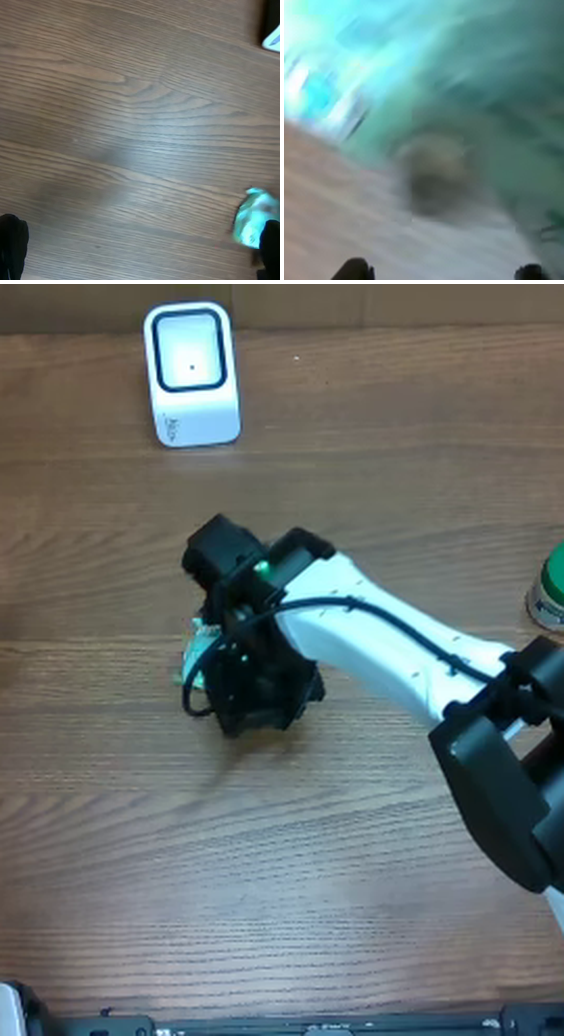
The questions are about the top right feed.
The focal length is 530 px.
Depth of the surface at x=396, y=189 from the viewer?
(A) 11 cm
(B) 42 cm
(C) 5 cm
(D) 21 cm

(A)

How far is the surface at x=416, y=230 located from the surface at x=547, y=253?
(A) 5 cm
(B) 1 cm
(C) 3 cm

(C)

What's the camera depth reading for the surface at x=470, y=261?
(A) 22 cm
(B) 81 cm
(C) 42 cm
(D) 11 cm

(D)

For this image, determine the depth of the surface at x=292, y=121.
(A) 21 cm
(B) 11 cm
(C) 6 cm

(B)

Give me the depth of the surface at x=547, y=253.
(A) 10 cm
(B) 7 cm

(A)

Say how far the surface at x=383, y=158 is from the surface at x=470, y=261.
(A) 1 cm
(B) 6 cm
(C) 12 cm
(D) 3 cm

(D)

